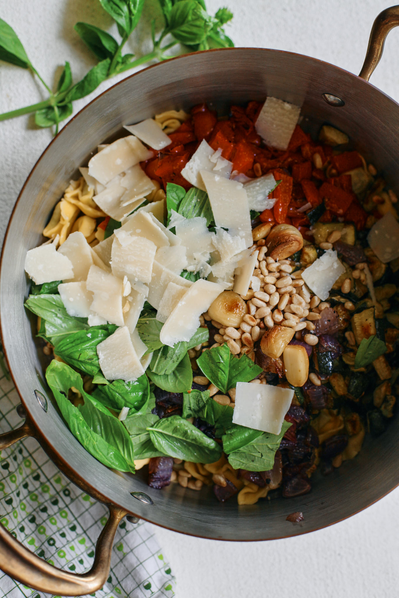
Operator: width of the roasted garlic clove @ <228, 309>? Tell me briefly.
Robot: Close to 22 mm.
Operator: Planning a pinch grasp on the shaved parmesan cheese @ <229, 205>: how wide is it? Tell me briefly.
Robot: Something like 24 mm.
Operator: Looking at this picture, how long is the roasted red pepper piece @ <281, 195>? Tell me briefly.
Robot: It's 35 mm long.
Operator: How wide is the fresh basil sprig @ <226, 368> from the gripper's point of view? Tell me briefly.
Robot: The fresh basil sprig @ <226, 368>: about 28 mm.
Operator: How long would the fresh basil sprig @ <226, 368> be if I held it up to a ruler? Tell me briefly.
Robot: I make the fresh basil sprig @ <226, 368> about 42 mm.
